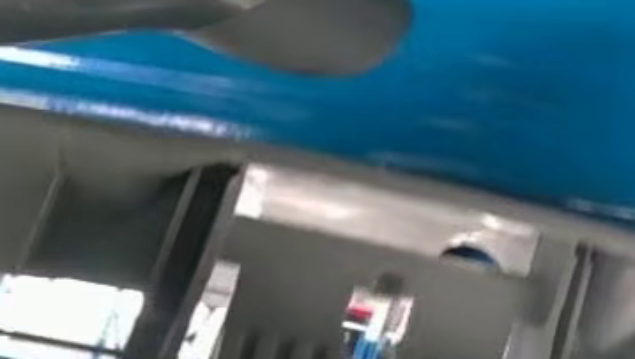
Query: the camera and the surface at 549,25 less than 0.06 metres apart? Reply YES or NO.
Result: NO.
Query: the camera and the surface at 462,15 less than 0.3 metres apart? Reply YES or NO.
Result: YES.
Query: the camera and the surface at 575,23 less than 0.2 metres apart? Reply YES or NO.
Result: YES.
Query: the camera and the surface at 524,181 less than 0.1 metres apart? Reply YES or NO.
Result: NO.
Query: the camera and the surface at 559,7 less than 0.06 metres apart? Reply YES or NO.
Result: NO.
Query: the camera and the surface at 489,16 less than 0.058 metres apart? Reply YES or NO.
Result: NO.
